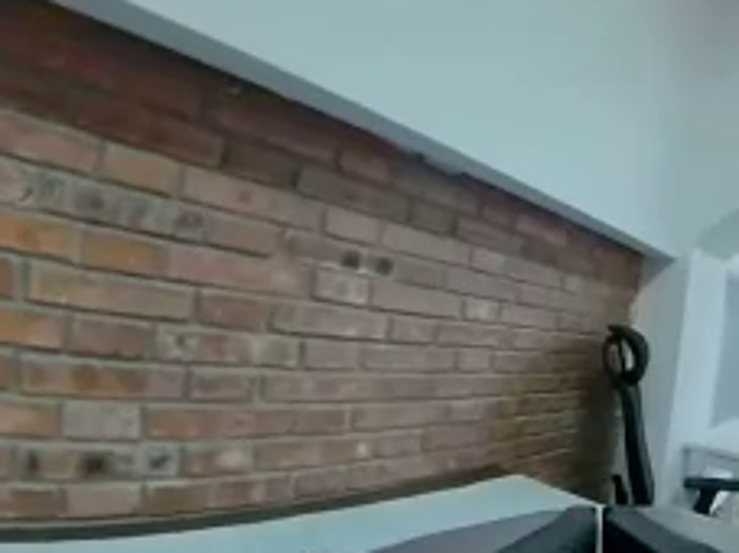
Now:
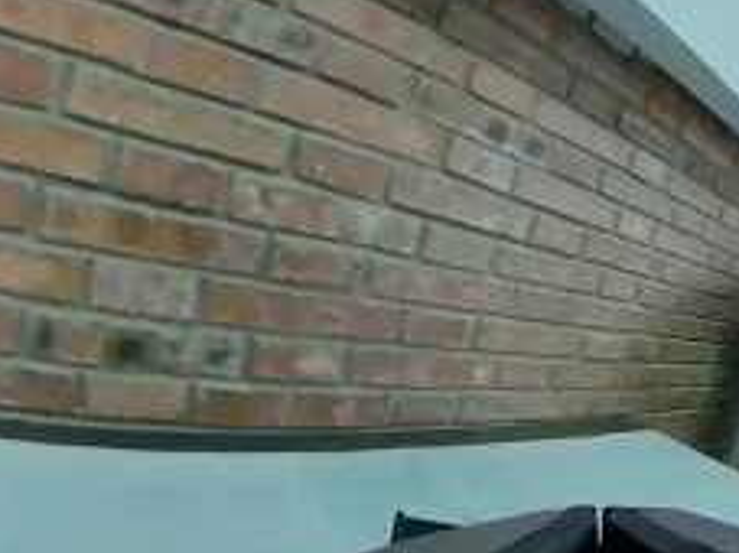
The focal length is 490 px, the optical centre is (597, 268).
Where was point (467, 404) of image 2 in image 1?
[354, 474]
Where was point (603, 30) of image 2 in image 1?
[433, 163]
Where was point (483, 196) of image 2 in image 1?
[345, 311]
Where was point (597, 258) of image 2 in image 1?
[450, 342]
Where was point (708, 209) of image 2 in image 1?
[549, 282]
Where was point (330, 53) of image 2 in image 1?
[214, 226]
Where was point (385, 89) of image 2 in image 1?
[260, 245]
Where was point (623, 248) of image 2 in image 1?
[472, 330]
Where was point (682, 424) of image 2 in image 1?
[552, 464]
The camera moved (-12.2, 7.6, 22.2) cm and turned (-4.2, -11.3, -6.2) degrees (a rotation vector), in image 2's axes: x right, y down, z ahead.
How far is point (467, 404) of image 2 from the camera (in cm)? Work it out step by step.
In image 1: (354, 474)
Lens distortion: too large to triangulate
Depth by eye ≈ 71.2 cm
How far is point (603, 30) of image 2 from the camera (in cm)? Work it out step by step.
In image 1: (433, 163)
Lens distortion: too large to triangulate
Depth by eye ≈ 75.8 cm
